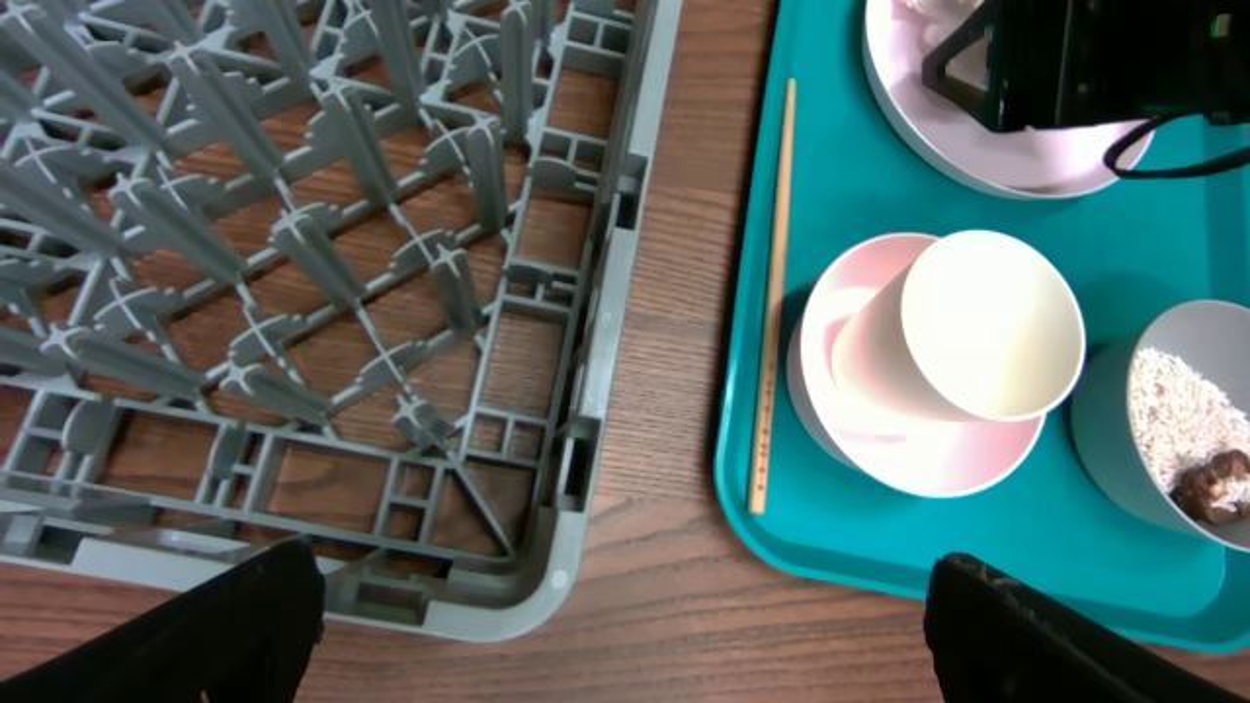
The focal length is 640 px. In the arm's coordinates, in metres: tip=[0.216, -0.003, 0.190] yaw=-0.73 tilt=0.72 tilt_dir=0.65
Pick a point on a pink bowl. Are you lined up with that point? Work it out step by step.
Pink bowl: pixel (940, 459)
Spot straight below the gripper: (569, 545)
Gap right in the picture ≈ 0.171 m
Gap up in the picture ≈ 0.034 m
Picture right, in the arm's axes = (cos(yaw), sin(yaw)) = (cos(-0.73), sin(-0.73)) = (0.745, -0.667)
Picture up, in the arm's axes = (-sin(yaw), cos(yaw)) = (0.667, 0.745)
Move = gap right · picture right + gap up · picture up = 0.171 · (0.745, -0.667) + 0.034 · (0.667, 0.745) = (0.150, -0.089) m
Goal = tip + move = (0.216, -0.003) + (0.150, -0.089) = (0.366, -0.092) m
Distance to move = √(0.150² + (-0.089)²) = 0.174 m
Lined up (within 0.02 m)? 0.174 ≥ 0.02, so no
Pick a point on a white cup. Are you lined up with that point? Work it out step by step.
White cup: pixel (961, 348)
Spot straight below the gripper: (569, 545)
Gap right in the picture ≈ 0.146 m
Gap up in the picture ≈ 0.070 m
Picture right, in the arm's axes = (cos(yaw), sin(yaw)) = (cos(-0.73), sin(-0.73)) = (0.745, -0.667)
Picture up, in the arm's axes = (-sin(yaw), cos(yaw)) = (0.667, 0.745)
Move = gap right · picture right + gap up · picture up = 0.146 · (0.745, -0.667) + 0.070 · (0.667, 0.745) = (0.155, -0.045) m
Goal = tip + move = (0.216, -0.003) + (0.155, -0.045) = (0.371, -0.048) m
Distance to move = √(0.155² + (-0.045)²) = 0.161 m
Lined up (within 0.02 m)? 0.161 ≥ 0.02, so no
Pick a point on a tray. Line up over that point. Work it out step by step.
Tray: pixel (1143, 243)
Spot straight below the gripper: (569, 545)
Gap right in the picture ≈ 0.344 m
Gap up in the picture ≈ 0.166 m
Picture right, in the arm's axes = (cos(yaw), sin(yaw)) = (cos(-0.73), sin(-0.73)) = (0.745, -0.667)
Picture up, in the arm's axes = (-sin(yaw), cos(yaw)) = (0.667, 0.745)
Move = gap right · picture right + gap up · picture up = 0.344 · (0.745, -0.667) + 0.166 · (0.667, 0.745) = (0.367, -0.106) m
Goal = tip + move = (0.216, -0.003) + (0.367, -0.106) = (0.583, -0.109) m
Distance to move = √(0.367² + (-0.106)²) = 0.382 m
Lined up before moving (within 0.02 m)? 0.382 ≥ 0.02, so no
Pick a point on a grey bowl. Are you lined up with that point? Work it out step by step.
Grey bowl: pixel (1200, 330)
Spot straight below the gripper: (569, 545)
Gap right in the picture ≈ 0.329 m
Gap up in the picture ≈ 0.103 m
Picture right, in the arm's axes = (cos(yaw), sin(yaw)) = (cos(-0.73), sin(-0.73)) = (0.745, -0.667)
Picture up, in the arm's axes = (-sin(yaw), cos(yaw)) = (0.667, 0.745)
Move = gap right · picture right + gap up · picture up = 0.329 · (0.745, -0.667) + 0.103 · (0.667, 0.745) = (0.314, -0.143) m
Goal = tip + move = (0.216, -0.003) + (0.314, -0.143) = (0.530, -0.146) m
Distance to move = √(0.314² + (-0.143)²) = 0.345 m
Lined up (within 0.02 m)? 0.345 ≥ 0.02, so no
